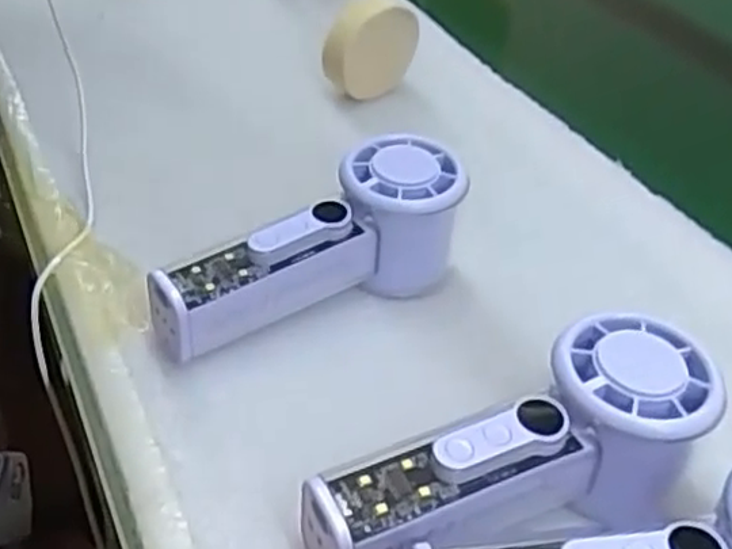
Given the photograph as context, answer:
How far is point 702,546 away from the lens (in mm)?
294

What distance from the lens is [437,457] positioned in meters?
0.309

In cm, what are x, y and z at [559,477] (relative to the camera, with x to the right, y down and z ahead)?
(6.5, 6.9, 32.3)

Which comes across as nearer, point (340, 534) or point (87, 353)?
point (340, 534)

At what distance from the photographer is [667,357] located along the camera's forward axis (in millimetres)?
336

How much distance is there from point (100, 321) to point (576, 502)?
0.206 meters

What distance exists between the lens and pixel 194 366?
0.374 m

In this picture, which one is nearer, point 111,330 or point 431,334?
point 111,330

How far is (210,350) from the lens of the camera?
37.8cm

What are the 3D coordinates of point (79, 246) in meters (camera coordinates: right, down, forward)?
(-0.139, -0.013, 0.426)

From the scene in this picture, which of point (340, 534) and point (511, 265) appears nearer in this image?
point (340, 534)

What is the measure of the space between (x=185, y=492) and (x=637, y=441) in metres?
0.159

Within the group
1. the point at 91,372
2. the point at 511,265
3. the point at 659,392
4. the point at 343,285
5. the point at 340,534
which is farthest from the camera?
the point at 511,265

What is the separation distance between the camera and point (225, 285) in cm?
37.0

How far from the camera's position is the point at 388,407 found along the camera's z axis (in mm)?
406

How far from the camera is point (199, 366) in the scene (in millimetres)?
376

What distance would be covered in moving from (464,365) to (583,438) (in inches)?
4.26

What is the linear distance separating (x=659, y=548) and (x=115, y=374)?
21.3 centimetres

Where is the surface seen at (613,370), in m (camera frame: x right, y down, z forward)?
(0.086, 0.033, 0.331)

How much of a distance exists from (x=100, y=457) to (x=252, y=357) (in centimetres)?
7.6

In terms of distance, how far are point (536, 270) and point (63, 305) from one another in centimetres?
27.4

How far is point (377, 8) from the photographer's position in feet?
1.714

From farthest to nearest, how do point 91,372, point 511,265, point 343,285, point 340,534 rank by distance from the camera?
point 511,265 > point 343,285 > point 91,372 > point 340,534
